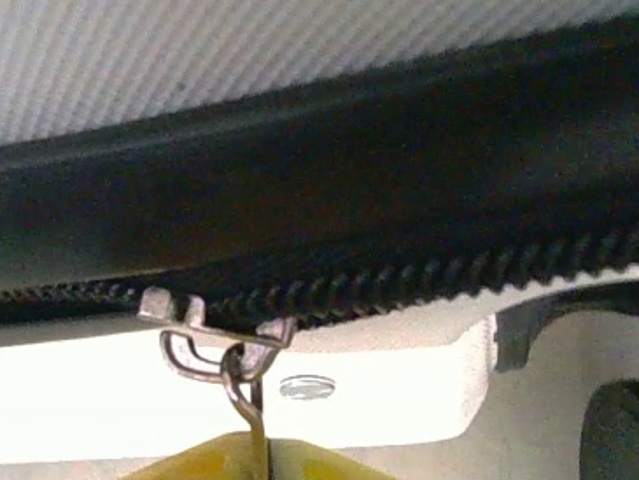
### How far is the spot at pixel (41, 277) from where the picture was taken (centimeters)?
8.4

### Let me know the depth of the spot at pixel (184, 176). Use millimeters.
75

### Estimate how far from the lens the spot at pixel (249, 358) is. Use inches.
3.6

